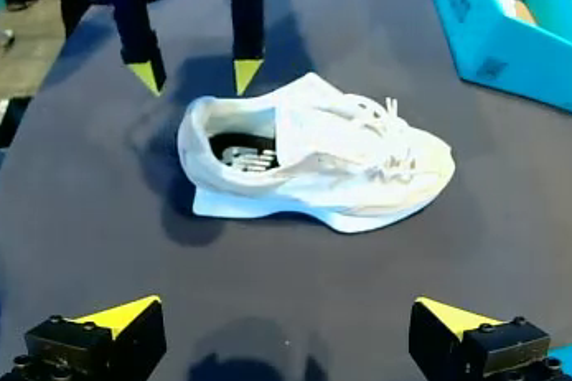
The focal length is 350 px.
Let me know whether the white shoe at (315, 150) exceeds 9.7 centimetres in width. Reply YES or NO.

YES

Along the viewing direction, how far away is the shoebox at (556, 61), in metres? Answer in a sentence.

The distance between the lens and the shoebox at (556, 61) is 0.403 metres.

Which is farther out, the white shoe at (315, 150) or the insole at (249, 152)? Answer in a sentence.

As for the white shoe at (315, 150) and the insole at (249, 152), the farther away is the insole.

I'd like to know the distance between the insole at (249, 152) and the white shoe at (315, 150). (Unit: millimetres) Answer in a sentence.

The insole at (249, 152) and the white shoe at (315, 150) sit about 100 millimetres from each other.

